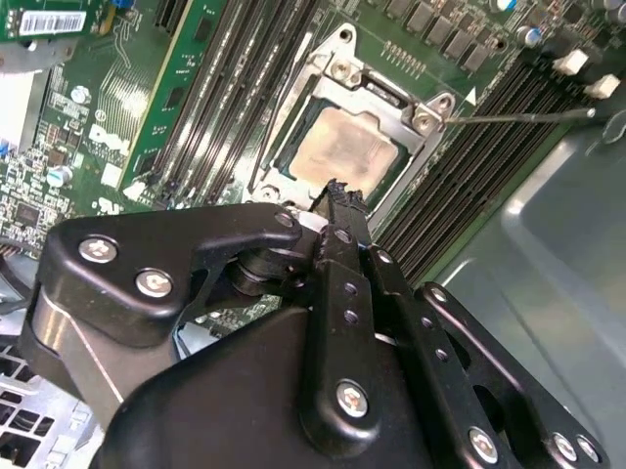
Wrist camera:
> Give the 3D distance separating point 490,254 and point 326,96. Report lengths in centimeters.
Just about 12 cm.
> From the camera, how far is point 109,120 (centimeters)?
Looks like 18 cm.
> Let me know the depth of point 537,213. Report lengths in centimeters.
Somewhere near 19 cm.
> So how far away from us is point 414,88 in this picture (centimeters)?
Point 414,88 sits about 18 cm away.
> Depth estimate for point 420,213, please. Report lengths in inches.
Looks like 8 in.
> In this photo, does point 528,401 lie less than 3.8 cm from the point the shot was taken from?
No.
